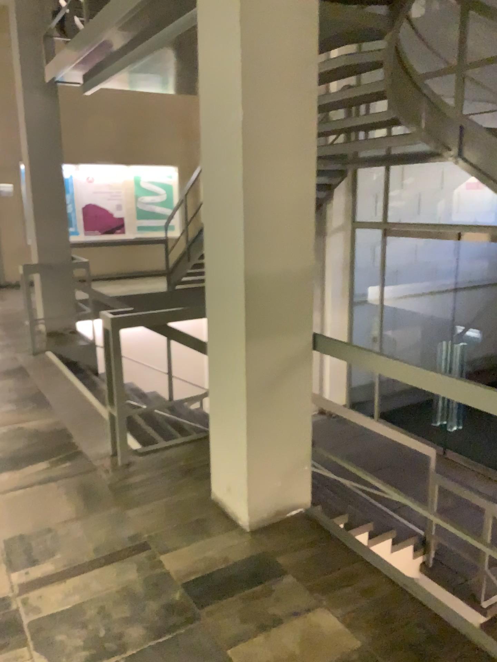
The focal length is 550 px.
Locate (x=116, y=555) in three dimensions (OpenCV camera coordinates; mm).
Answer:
(-570, 1011, 2404)

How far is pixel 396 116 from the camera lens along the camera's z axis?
4359 mm

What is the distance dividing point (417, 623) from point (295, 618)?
1.44 feet

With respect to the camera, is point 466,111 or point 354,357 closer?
point 354,357

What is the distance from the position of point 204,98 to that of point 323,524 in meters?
2.02

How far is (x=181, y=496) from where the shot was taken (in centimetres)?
288

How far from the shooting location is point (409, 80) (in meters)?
4.28

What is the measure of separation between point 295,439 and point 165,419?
148cm

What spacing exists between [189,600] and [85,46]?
4105 millimetres

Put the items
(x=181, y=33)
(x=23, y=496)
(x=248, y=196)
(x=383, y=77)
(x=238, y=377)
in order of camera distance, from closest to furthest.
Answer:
(x=248, y=196)
(x=238, y=377)
(x=23, y=496)
(x=181, y=33)
(x=383, y=77)

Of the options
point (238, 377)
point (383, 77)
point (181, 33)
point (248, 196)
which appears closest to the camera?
point (248, 196)

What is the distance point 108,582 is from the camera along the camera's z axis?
7.36 feet

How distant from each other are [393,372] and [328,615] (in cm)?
95

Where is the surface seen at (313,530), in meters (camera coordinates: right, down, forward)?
(0.31, 0.96, 2.57)

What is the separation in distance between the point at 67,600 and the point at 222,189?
179 centimetres

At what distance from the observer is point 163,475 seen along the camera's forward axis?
10.2 feet

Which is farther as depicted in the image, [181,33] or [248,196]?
[181,33]

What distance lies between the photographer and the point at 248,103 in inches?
87.0

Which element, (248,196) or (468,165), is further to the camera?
(468,165)

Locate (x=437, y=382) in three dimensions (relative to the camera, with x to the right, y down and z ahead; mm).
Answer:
(719, 223, 2090)

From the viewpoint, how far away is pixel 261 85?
221cm

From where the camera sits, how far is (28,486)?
9.87 ft

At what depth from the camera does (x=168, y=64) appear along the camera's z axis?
4273 millimetres
